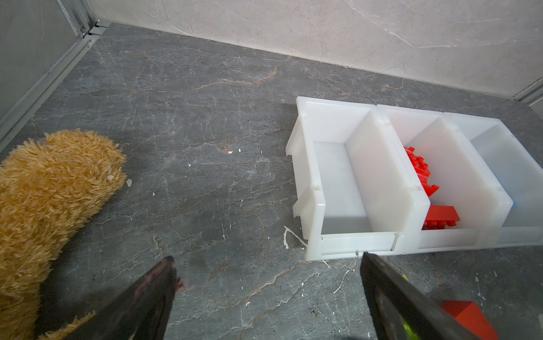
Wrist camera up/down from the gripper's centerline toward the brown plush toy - Up
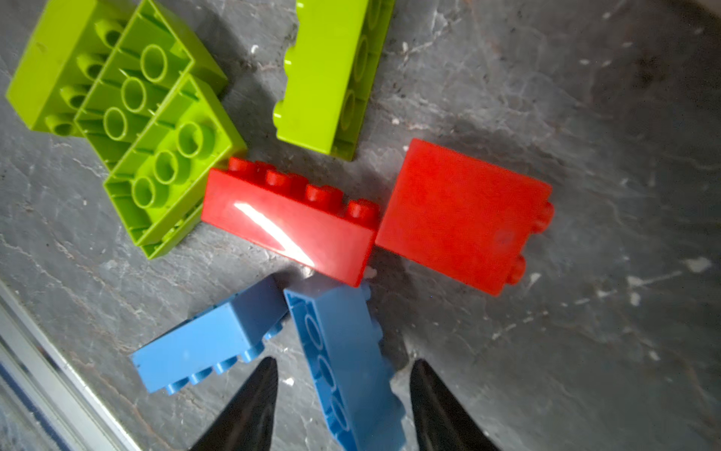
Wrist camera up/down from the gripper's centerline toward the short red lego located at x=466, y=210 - Up
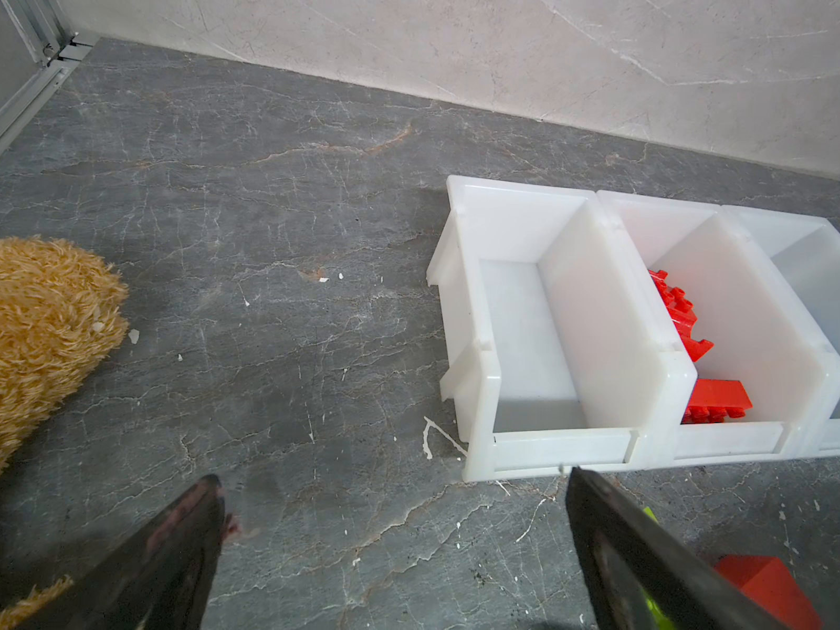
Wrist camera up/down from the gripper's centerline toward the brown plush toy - Up
